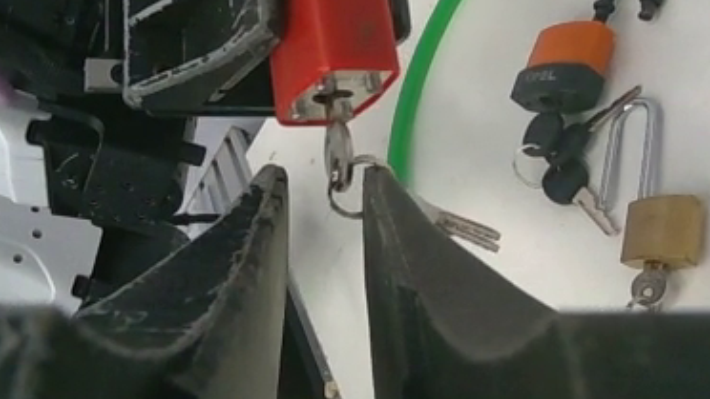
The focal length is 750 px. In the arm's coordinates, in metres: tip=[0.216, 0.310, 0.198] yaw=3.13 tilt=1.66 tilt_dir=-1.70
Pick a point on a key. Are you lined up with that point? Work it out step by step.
Key: pixel (565, 184)
Going straight down, the gripper lands at: (326, 183)
Error right in the image ≈ -0.059 m (as if seen from straight overhead; perspective puts the point's pixel right of the landing spot)
Error up in the image ≈ 0.128 m
Image right, in the arm's axes = (cos(yaw), sin(yaw)) = (cos(3.13), sin(3.13)) = (-1.000, 0.012)
Image up, in the arm's axes = (-sin(yaw), cos(yaw)) = (-0.012, -1.000)
Move = error right × image right + error up × image up = -0.059 × (-1.000, 0.012) + 0.128 × (-0.012, -1.000) = (0.057, -0.129) m
Goal = tip + move = (0.216, 0.310) + (0.057, -0.129) = (0.273, 0.181) m
Distance to move = √(0.057² + (-0.129)²) = 0.141 m
Lined up (within 0.02 m)? 0.141 ≥ 0.02, so no
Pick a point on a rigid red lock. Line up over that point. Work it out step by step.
Rigid red lock: pixel (336, 52)
Going straight down, the gripper lands at: (326, 183)
Error right in the image ≈ 0.023 m
Error up in the image ≈ 0.008 m
Image right, in the arm's axes = (cos(yaw), sin(yaw)) = (cos(3.13), sin(3.13)) = (-1.000, 0.012)
Image up, in the arm's axes = (-sin(yaw), cos(yaw)) = (-0.012, -1.000)
Move = error right × image right + error up × image up = 0.023 × (-1.000, 0.012) + 0.008 × (-0.012, -1.000) = (-0.023, -0.008) m
Goal = tip + move = (0.216, 0.310) + (-0.023, -0.008) = (0.193, 0.302) m
Distance to move = √((-0.023)² + (-0.008)²) = 0.024 m
Lined up to begin with (within 0.02 m)? 0.024 ≥ 0.02, so no
